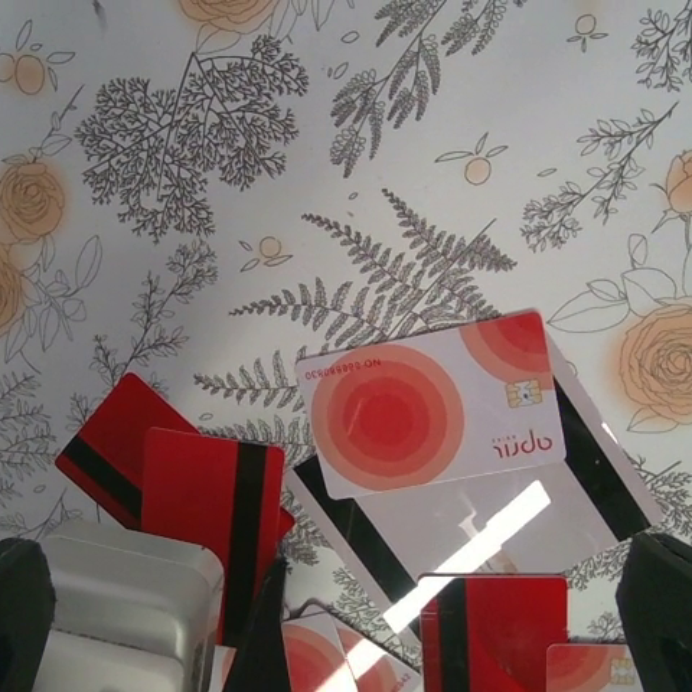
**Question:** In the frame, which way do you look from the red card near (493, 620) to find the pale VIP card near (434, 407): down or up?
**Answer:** Up.

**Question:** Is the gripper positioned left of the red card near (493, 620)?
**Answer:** Yep.

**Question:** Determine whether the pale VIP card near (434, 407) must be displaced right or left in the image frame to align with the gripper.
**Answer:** Left.

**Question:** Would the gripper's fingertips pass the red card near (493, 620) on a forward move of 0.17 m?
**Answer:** Yep.

